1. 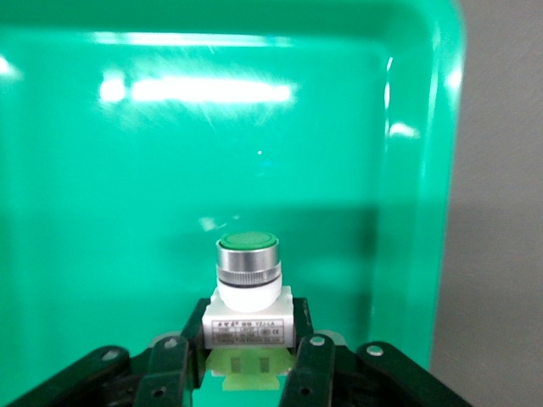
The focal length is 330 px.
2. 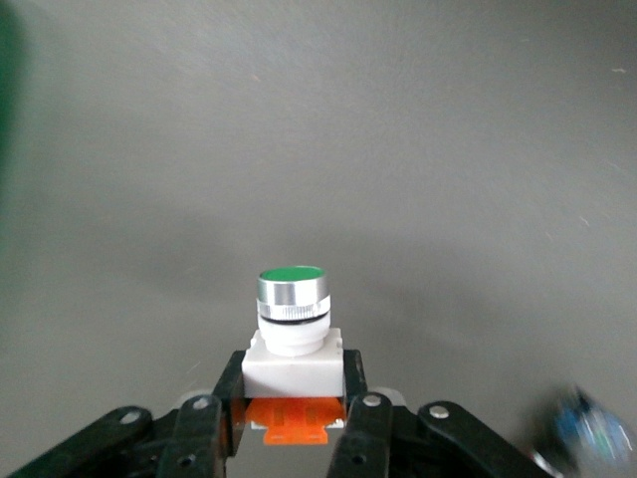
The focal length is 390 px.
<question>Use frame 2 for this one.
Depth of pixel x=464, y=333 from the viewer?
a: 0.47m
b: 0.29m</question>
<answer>b</answer>
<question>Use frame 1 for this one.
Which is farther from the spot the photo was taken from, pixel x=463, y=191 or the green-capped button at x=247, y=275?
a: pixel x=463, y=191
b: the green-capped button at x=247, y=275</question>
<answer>a</answer>
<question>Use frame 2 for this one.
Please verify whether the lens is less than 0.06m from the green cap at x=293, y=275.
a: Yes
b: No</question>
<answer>b</answer>
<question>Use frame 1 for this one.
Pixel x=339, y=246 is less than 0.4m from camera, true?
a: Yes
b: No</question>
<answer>a</answer>
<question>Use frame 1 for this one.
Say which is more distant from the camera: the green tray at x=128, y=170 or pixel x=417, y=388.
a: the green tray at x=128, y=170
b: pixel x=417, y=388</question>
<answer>a</answer>
